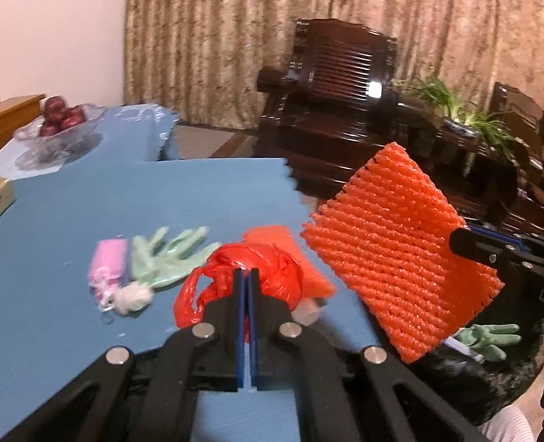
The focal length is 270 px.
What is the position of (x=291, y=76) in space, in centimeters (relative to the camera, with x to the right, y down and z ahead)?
(14.9, -95.9, 164.1)

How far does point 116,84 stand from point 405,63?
2.459m

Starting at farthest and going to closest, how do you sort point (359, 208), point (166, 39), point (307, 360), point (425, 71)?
point (166, 39), point (425, 71), point (359, 208), point (307, 360)

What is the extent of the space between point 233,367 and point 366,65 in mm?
1957

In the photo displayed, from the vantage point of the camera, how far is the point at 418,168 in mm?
174

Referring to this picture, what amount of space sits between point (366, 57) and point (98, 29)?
6.896 ft

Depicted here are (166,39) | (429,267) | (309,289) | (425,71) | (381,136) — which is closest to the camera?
(429,267)

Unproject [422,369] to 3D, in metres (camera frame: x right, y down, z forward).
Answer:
(0.154, 0.149, 0.214)

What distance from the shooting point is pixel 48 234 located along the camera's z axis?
319 millimetres

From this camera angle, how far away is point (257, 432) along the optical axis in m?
0.181

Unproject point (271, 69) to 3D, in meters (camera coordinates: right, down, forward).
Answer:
(0.012, -0.748, 1.206)

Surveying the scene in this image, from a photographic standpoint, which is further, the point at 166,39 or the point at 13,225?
the point at 166,39

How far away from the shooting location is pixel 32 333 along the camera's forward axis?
0.197 m

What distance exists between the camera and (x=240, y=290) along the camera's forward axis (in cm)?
10.3

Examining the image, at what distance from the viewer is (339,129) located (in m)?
1.394

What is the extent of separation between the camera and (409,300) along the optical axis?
6.73 inches

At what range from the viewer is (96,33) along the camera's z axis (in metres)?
1.476

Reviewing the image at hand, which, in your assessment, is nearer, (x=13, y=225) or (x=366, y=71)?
(x=13, y=225)

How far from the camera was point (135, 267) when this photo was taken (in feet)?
0.897

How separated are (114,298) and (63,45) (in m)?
2.106

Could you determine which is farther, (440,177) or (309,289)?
(440,177)

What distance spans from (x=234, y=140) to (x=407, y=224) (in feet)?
6.497

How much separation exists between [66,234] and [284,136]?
116.7cm
